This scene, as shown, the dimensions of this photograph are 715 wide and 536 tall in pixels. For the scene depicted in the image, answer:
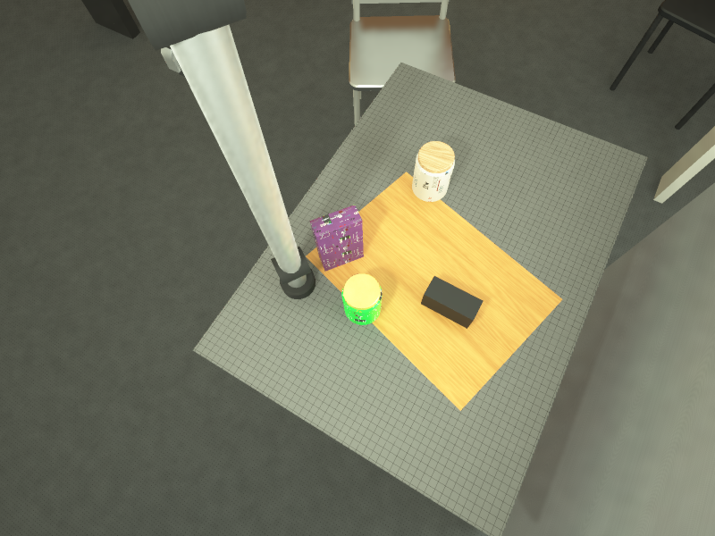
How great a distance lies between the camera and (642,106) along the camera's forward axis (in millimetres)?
2264

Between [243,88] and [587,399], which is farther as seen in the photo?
[587,399]

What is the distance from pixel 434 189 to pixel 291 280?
0.401 meters

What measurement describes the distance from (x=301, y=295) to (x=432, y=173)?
1.304ft

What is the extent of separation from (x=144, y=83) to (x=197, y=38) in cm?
256.2

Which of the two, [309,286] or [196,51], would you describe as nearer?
[196,51]

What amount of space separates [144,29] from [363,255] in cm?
77.0

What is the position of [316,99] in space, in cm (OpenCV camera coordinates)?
(-22.1, -91.7, 234.8)

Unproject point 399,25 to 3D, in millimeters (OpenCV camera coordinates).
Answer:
(183, -1069, 1899)

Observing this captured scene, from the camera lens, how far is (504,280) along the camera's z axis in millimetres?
981

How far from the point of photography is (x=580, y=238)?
3.341 ft

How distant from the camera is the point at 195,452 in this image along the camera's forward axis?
65.31 inches

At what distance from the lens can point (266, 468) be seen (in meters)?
1.629

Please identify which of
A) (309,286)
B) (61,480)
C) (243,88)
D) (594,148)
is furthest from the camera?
(61,480)

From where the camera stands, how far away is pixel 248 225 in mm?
2048

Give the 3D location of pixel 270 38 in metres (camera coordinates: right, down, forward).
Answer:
(-0.514, -1.353, 2.545)

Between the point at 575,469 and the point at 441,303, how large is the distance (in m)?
0.555

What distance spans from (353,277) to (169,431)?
4.147 ft

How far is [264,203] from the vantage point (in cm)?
54.7

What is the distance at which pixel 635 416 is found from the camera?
2.943 feet

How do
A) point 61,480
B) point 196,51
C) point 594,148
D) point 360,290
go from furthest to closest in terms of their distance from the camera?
1. point 61,480
2. point 594,148
3. point 360,290
4. point 196,51

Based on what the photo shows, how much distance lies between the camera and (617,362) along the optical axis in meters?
1.105

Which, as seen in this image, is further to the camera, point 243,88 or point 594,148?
point 594,148
